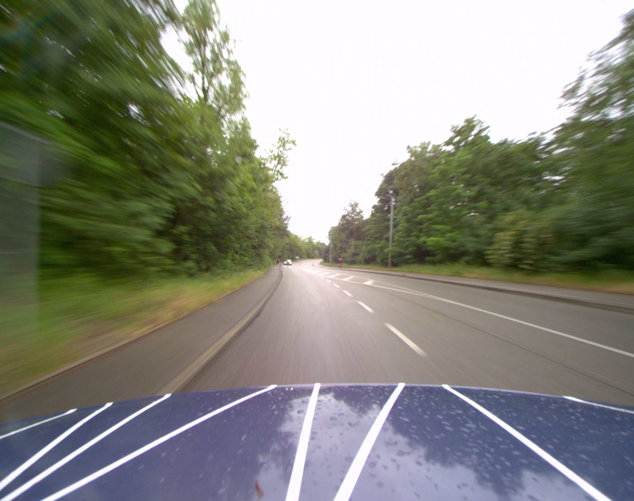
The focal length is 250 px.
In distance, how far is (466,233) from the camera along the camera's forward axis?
18.7m

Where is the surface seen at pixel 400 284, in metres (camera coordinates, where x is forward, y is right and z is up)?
(13.97, 4.73, -1.92)

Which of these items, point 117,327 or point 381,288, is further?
point 381,288

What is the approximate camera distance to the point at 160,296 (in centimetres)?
687

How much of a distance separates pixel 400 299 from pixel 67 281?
964 centimetres

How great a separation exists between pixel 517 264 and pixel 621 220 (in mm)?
4289

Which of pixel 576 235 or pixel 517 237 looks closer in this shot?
pixel 576 235

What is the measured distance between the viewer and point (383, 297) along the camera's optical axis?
951cm

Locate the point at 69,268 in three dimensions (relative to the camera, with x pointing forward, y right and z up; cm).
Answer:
(584, -576, -44)

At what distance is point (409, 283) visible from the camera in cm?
1419

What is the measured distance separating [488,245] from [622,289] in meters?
8.73

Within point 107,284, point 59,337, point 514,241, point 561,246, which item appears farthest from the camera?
point 514,241

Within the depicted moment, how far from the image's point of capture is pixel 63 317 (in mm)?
4416

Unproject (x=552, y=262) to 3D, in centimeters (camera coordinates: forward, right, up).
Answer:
(1213, 1155, -58)

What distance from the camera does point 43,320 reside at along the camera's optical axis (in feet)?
12.1

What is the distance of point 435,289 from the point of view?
1155 cm

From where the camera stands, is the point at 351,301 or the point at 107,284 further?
the point at 351,301

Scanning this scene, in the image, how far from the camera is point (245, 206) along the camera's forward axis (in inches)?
534

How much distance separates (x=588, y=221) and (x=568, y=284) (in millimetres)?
3388

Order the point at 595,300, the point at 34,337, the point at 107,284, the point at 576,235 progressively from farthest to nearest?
1. the point at 576,235
2. the point at 595,300
3. the point at 107,284
4. the point at 34,337

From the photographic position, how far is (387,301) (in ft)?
28.6

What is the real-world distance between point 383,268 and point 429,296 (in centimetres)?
2120

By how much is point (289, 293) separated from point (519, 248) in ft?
43.7
